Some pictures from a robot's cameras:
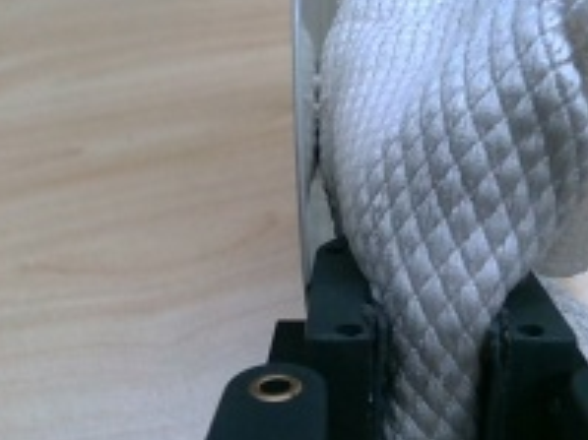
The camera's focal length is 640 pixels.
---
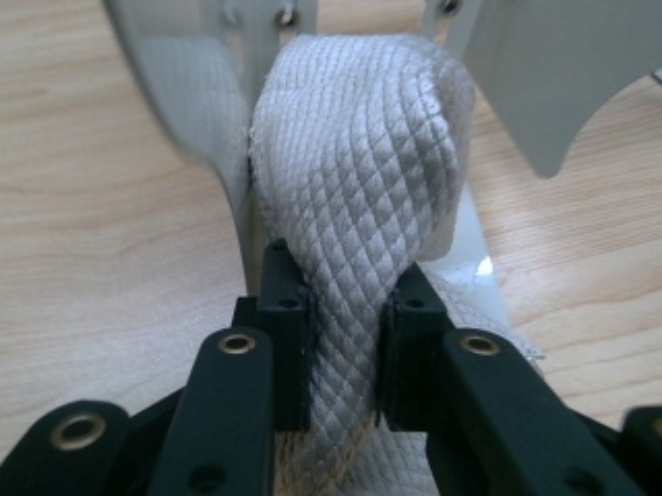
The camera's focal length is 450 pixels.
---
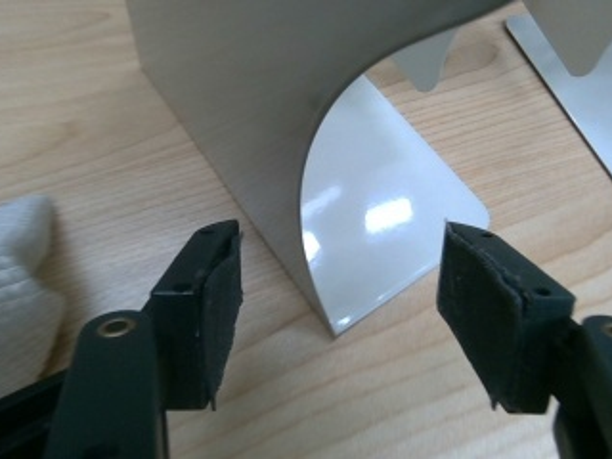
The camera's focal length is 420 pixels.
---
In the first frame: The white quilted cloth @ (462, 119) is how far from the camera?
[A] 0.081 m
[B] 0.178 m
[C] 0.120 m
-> A
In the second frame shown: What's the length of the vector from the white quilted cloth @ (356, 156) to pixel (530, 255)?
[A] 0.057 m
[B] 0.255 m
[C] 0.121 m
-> C
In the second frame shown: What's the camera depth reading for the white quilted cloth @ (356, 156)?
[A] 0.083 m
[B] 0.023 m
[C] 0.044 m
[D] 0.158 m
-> A
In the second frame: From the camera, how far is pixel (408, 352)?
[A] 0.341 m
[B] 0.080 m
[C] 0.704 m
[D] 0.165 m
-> B
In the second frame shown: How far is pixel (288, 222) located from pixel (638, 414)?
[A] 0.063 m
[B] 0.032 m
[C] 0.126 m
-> A
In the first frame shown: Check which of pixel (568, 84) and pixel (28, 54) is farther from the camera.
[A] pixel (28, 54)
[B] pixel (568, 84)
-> A
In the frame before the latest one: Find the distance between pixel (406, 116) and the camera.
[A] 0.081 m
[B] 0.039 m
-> A
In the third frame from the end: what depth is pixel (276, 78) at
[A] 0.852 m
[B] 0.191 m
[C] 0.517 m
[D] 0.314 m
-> D
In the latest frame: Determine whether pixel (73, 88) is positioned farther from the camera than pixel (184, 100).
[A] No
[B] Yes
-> B
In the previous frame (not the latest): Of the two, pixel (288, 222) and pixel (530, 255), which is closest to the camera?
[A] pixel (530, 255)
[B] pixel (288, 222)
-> B
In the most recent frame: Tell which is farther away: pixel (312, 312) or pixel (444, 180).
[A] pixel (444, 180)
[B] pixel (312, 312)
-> A
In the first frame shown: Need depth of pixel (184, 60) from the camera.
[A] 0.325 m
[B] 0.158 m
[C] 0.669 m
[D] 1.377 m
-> A
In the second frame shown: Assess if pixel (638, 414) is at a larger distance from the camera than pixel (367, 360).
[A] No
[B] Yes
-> A
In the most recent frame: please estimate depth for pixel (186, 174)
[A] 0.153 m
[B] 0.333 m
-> A
